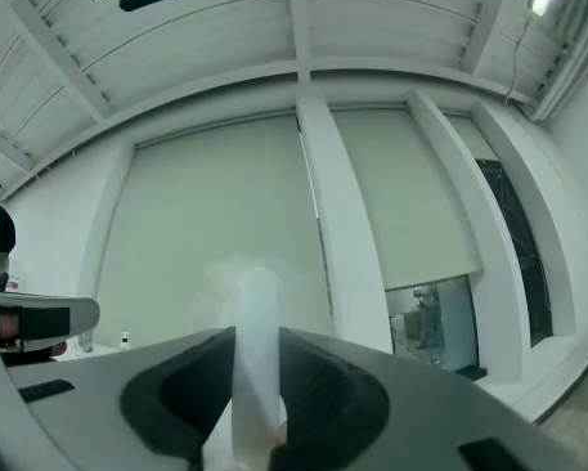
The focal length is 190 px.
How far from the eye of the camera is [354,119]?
4.835 ft

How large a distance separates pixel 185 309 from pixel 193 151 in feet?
3.98

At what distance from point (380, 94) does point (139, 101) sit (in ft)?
7.27

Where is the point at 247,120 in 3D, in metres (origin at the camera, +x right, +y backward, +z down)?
(-0.374, -1.476, -0.987)

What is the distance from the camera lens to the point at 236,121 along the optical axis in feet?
4.82

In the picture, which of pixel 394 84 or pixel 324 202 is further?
pixel 394 84

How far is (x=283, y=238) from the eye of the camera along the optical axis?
42.72 inches

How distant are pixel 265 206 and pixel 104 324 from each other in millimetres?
1338

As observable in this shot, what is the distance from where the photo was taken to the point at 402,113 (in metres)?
1.51

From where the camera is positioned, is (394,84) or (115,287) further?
(394,84)

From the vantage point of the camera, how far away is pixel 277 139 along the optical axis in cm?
137.9

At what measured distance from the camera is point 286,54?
1.27 meters

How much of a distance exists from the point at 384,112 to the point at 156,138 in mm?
2113

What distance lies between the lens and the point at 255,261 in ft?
3.40

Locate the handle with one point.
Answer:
(255, 276)

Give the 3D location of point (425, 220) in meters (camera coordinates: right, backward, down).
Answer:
(0.818, -1.120, -0.087)

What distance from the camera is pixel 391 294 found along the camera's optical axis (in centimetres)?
102.7
